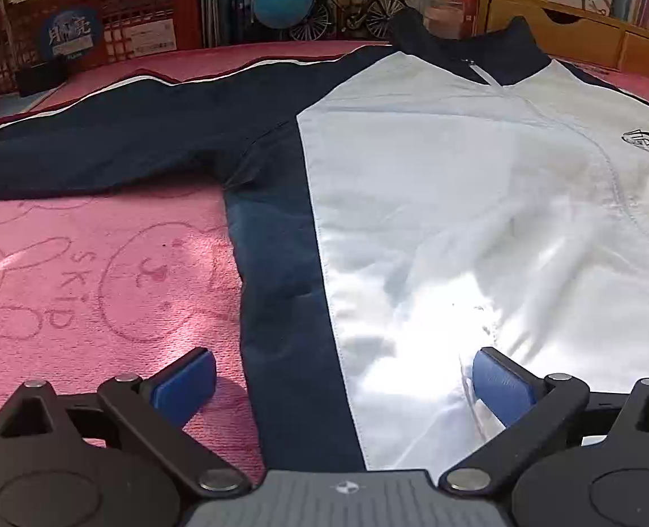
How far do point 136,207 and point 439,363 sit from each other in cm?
18.6

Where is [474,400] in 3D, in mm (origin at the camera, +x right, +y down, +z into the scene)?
(50, 46, 131)

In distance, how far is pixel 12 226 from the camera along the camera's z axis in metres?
0.220

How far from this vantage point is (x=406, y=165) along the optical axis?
23.9 cm

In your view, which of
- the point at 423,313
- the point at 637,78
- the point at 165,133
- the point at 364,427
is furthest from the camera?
the point at 637,78

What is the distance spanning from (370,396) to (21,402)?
10.5cm

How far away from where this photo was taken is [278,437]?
0.426ft

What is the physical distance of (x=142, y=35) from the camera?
1.421 feet

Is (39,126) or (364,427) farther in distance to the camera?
(39,126)

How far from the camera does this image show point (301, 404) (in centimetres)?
13.7

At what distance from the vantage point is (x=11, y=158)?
25.1 centimetres

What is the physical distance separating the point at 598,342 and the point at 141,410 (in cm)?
16.5

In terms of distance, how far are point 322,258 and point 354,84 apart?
21.0cm

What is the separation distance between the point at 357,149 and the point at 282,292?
12.0 centimetres

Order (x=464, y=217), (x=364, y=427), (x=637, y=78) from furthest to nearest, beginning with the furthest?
(x=637, y=78)
(x=464, y=217)
(x=364, y=427)

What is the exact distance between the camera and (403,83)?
33.7 cm

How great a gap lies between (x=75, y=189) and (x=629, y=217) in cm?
34.5

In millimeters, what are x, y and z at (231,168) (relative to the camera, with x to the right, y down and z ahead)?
(-53, -54, 234)

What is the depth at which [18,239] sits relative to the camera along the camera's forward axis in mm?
212

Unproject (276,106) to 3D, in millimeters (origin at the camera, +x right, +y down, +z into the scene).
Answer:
(-37, -117, 303)

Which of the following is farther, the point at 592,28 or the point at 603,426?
the point at 592,28

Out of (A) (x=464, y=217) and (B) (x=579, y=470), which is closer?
(B) (x=579, y=470)

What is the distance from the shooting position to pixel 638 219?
0.207 m
